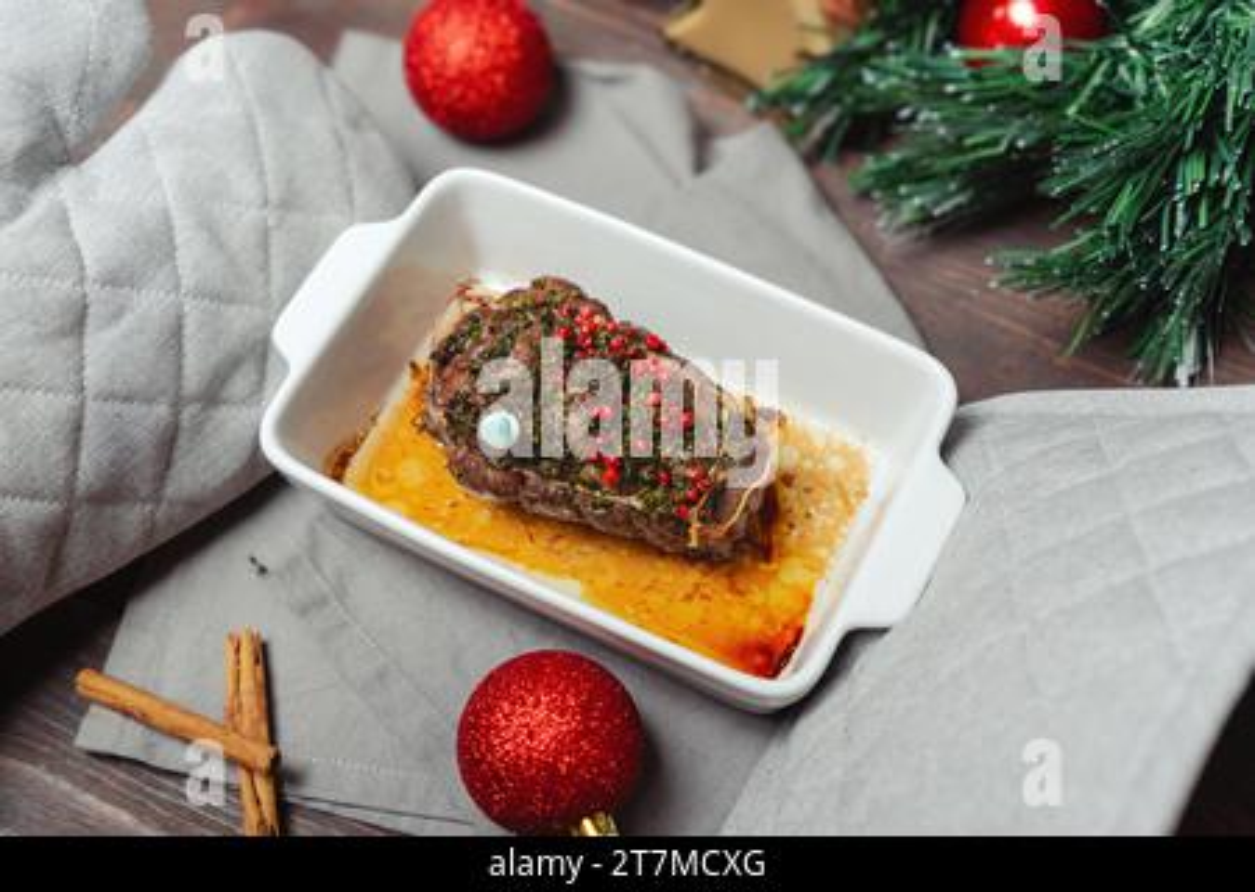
Operator: For this image, determine the depth of the cinnamon stick near x=174, y=720. In millimetres, please. Roughly is fine.
Robot: 638
Operator: For this image, determine the depth of the glittery red bauble near x=548, y=742. In millimetres, please. Roughly is fine.
Robot: 592
Operator: For this image, determine the depth of the roasted beef roast. In millimetres, please. Roughly is fine.
Robot: 634
Operator: For this image, determine the depth of the gray linen napkin near x=422, y=606. In millimetres, please. Roughly is fine.
Robot: 671
Operator: For this image, determine the depth of the white ceramic baking dish. In millimetres, please. Roughly is fine.
Robot: 692
